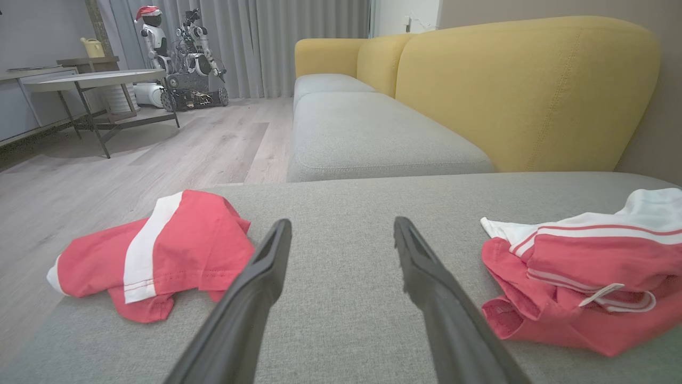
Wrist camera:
dist the spot at pixel [260, 170] to the round table near [80, 80] - 1.15 m
the round table near [80, 80] depth estimate - 1.39 m
camera depth of the spot at pixel [176, 159] - 1.57 m
distance from camera to the spot at pixel [213, 169] - 1.43 m
depth to the spot at pixel [260, 170] - 1.44 m
viewer distance to the spot at pixel [137, 294] - 0.23 m
the spot at pixel [405, 127] camera distance - 0.83 m
